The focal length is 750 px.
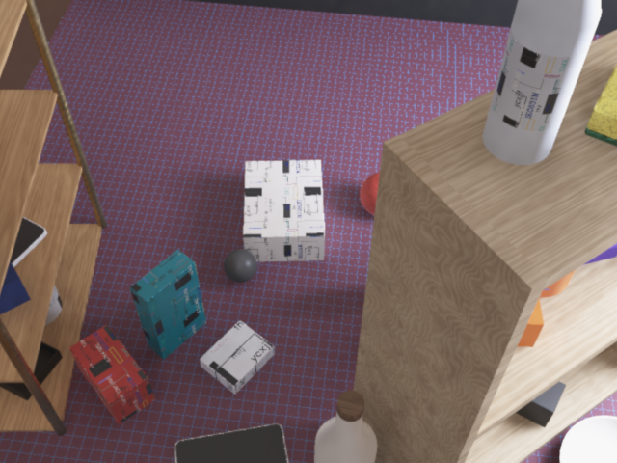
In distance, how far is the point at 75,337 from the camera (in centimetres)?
120.7

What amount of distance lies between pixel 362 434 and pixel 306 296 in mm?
420

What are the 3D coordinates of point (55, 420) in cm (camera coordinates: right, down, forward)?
(-36.1, 26.9, 107.2)

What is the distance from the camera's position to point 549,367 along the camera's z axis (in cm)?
84.1

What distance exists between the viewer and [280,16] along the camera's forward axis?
175.0 cm

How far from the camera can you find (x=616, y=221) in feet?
1.964

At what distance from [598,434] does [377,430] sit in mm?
348

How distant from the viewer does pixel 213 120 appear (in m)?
1.531

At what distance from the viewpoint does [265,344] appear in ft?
3.864

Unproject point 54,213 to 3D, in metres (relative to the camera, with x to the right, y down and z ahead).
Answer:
(-0.394, -0.028, 1.163)

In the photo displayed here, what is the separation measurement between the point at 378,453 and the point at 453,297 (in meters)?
0.466

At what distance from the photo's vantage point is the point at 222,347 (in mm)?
1174

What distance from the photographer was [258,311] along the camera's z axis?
1.247 m

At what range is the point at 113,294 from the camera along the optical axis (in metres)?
1.265

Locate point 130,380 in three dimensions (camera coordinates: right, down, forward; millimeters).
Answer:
(-258, 216, 1087)
